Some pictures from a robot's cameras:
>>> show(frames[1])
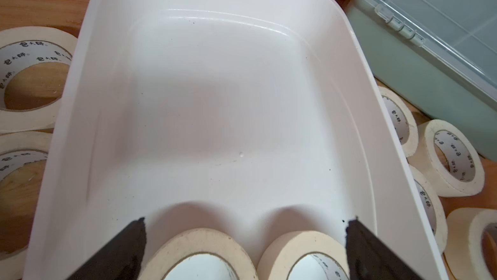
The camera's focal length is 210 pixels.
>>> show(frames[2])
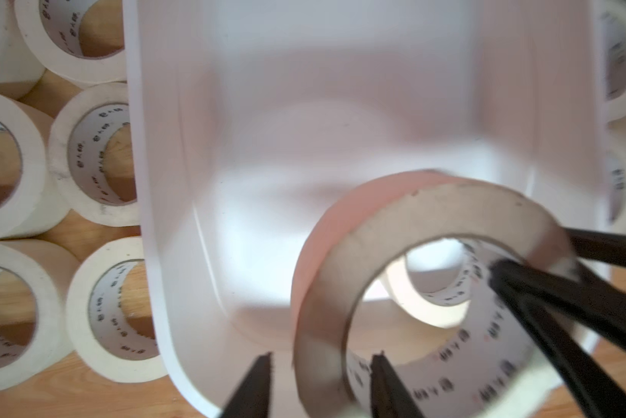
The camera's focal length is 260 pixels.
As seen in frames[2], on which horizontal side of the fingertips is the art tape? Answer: Left
